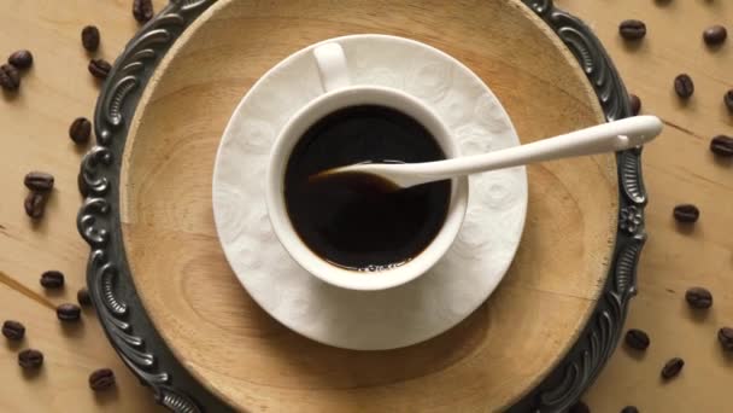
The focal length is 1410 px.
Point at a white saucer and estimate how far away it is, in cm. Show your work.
Position in the image: (409, 298)
Opposite edges: (228, 260), (517, 139)
Span in pixels = √((517 - 228)² + (260 - 139)²) = 313 px
True span ≈ 13.2 cm
Distance from the camera = focal length × true span / span in pixels = 1410 × 13.2 / 313 = 59.5 cm
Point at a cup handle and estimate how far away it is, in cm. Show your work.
Position in the image: (332, 67)
Opposite edges: (326, 44), (338, 88)
Span in pixels = √((338 - 326)² + (88 - 44)²) = 46 px
True span ≈ 1.9 cm
Distance from the camera = focal length × true span / span in pixels = 1410 × 1.9 / 46 = 58.2 cm
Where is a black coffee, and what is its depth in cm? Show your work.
Position in the image: (363, 198)
Opposite edges: (339, 110), (387, 267)
Span in pixels = √((387 - 339)² + (267 - 110)²) = 164 px
True span ≈ 6.8 cm
Distance from the camera = focal length × true span / span in pixels = 1410 × 6.8 / 164 = 58.5 cm
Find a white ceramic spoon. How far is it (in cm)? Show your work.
Position in the image: (516, 153)
Opposite edges: (316, 175), (661, 129)
Span in pixels = √((661 - 316)² + (175 - 129)²) = 348 px
True span ≈ 12.9 cm
Distance from the camera = focal length × true span / span in pixels = 1410 × 12.9 / 348 = 52.3 cm
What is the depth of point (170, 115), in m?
0.604
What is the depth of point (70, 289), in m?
0.672
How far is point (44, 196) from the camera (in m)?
0.669
